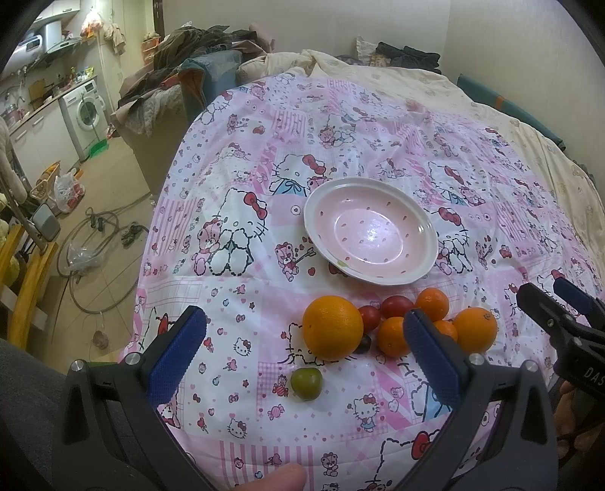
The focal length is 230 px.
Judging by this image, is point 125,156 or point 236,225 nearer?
point 236,225

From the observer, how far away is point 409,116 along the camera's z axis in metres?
0.549

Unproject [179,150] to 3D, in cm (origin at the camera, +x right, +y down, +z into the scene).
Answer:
(-23.1, -17.2, 36.6)

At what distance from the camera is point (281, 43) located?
3.391ft

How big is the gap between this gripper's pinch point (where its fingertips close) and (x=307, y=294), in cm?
13.1

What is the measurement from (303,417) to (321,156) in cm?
42.7

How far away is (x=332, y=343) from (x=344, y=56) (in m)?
1.591

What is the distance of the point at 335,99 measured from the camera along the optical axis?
575 mm

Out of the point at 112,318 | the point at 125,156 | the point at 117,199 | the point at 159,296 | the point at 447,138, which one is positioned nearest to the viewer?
the point at 159,296

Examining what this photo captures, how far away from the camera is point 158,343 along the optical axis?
7.0 cm

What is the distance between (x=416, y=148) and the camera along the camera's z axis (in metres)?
0.497

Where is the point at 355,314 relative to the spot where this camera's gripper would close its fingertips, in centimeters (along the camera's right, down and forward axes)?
(4.7, 3.1, 7.2)

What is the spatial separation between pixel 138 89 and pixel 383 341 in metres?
1.048

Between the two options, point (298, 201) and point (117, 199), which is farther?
point (117, 199)

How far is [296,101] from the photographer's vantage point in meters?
0.584

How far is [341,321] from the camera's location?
0.193 m

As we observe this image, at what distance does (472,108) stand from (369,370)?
1265 millimetres

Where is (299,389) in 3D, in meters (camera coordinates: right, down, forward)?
(-0.004, 0.128, 0.174)

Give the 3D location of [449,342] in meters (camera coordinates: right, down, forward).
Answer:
(0.056, 0.039, 0.071)

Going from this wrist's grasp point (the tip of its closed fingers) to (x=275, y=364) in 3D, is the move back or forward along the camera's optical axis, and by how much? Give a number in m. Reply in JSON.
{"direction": "forward", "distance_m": 0.069}

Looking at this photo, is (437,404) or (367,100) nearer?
(437,404)

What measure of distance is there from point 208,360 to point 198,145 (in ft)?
1.255

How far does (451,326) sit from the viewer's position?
20.8 cm

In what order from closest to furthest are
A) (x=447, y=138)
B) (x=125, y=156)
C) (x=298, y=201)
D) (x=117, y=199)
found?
(x=298, y=201) → (x=447, y=138) → (x=117, y=199) → (x=125, y=156)

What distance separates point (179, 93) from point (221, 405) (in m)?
0.786

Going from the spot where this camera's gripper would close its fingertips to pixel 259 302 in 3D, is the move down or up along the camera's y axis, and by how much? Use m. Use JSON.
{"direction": "down", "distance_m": 0.028}

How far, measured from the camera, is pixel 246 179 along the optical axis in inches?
13.41
